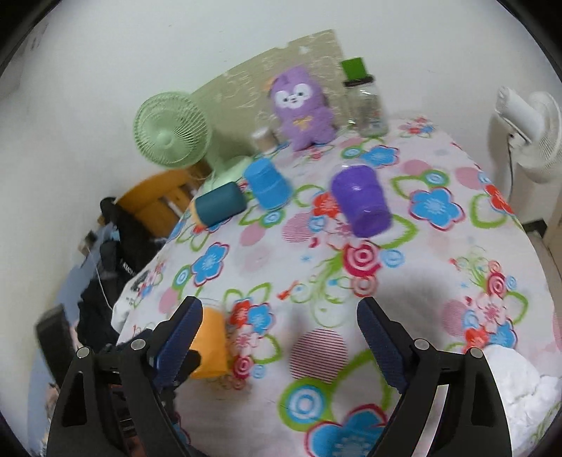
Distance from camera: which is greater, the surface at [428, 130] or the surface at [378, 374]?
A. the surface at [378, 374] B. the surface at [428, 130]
B
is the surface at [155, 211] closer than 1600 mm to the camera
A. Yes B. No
A
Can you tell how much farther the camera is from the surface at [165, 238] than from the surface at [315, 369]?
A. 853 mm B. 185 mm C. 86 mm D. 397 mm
A
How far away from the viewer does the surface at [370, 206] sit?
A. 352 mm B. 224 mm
B
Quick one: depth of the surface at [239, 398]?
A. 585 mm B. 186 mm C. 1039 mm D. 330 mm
B
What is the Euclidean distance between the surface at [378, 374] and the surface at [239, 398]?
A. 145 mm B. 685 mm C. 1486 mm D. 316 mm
A
